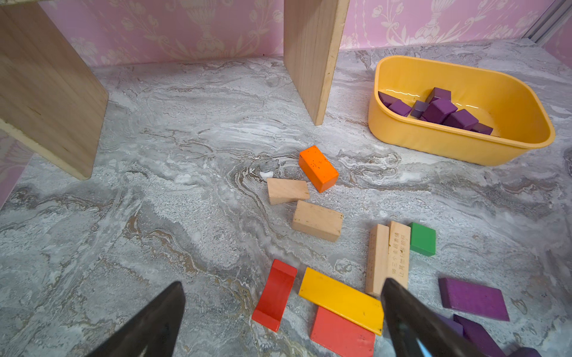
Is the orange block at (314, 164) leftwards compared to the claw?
no

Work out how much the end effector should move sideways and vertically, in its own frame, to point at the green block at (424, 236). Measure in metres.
Go 0.178 metres right and 0.091 metres down.

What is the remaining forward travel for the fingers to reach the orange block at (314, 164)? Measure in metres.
0.204 metres.

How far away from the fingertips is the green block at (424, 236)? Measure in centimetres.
24.0 centimetres from the fingertips.

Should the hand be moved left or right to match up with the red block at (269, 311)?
The red block at (269, 311)? left.

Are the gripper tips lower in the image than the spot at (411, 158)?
Yes.

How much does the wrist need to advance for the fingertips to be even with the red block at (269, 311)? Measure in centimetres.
About 6.5 centimetres, forward only.

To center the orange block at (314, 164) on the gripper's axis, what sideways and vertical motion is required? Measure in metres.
Shift 0.045 metres right and 0.030 metres down.

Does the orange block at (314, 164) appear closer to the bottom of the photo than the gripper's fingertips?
No.

